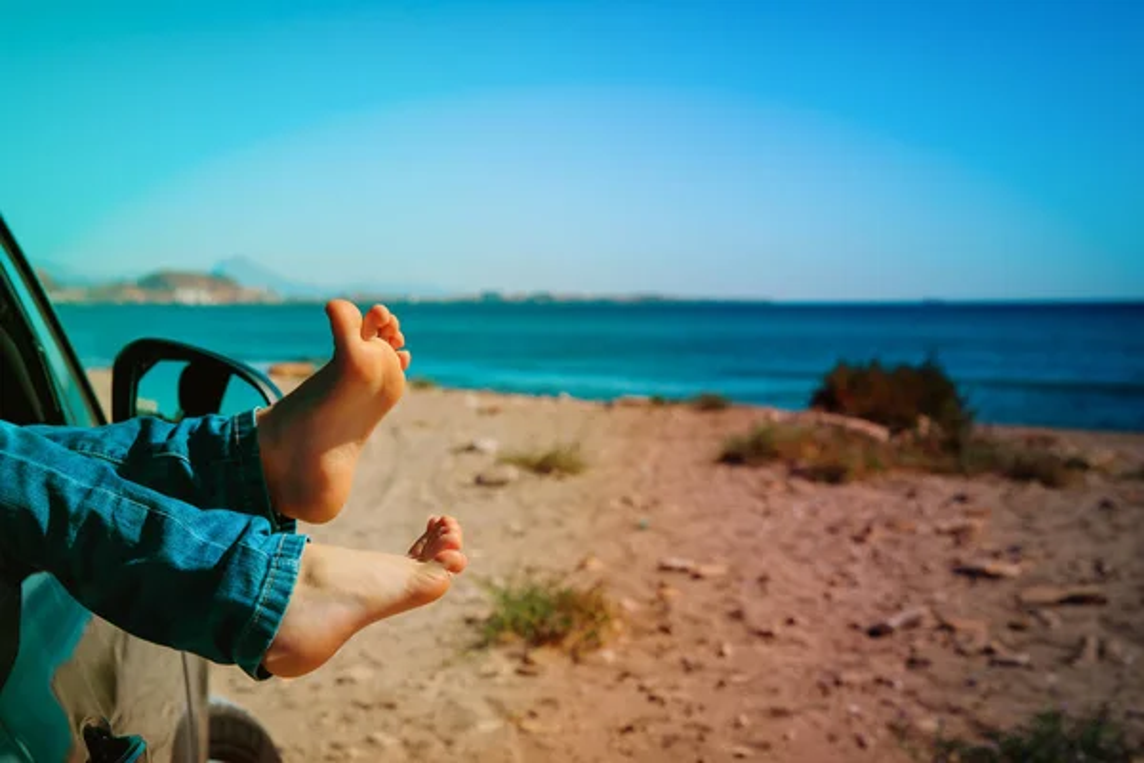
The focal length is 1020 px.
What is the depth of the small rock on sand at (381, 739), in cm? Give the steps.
Endpoints: (369, 734), (397, 745)
Actual size ~ 11.3 cm
Size in the image = sqrt((397 - 369)**2 + (745 - 734)**2) = 30 px
Distance from the camera = focal length * actual size / size in the image = 1020 * 11.3 / 30 = 384.2 cm
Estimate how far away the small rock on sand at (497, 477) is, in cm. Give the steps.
Endpoints: (474, 478), (520, 473)
Actual size ~ 38.1 cm
Size in the image = sqrt((520 - 474)**2 + (478 - 473)**2) = 46 px
Distance from the camera = focal length * actual size / size in the image = 1020 * 38.1 / 46 = 844.8 cm
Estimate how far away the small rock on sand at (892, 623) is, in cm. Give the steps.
Endpoints: (867, 634), (926, 610)
Actual size ~ 31.9 cm
Size in the image = sqrt((926 - 867)**2 + (634 - 610)**2) = 64 px
Distance from the camera = focal length * actual size / size in the image = 1020 * 31.9 / 64 = 508.4 cm
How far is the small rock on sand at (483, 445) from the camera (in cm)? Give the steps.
Endpoints: (464, 445), (499, 448)
Actual size ~ 33.6 cm
Size in the image = sqrt((499 - 464)**2 + (448 - 445)**2) = 35 px
Distance from the camera = focal length * actual size / size in the image = 1020 * 33.6 / 35 = 979.2 cm
